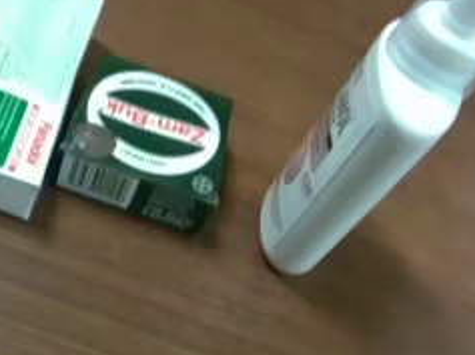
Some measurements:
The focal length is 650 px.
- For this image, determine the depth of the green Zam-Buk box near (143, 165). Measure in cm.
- It's 25.0 cm away.
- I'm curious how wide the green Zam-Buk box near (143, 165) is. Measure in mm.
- It's about 62 mm across.
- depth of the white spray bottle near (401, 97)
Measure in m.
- It's about 0.201 m away.
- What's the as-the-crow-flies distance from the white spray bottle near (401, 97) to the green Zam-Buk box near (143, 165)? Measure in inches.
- 3.7 in
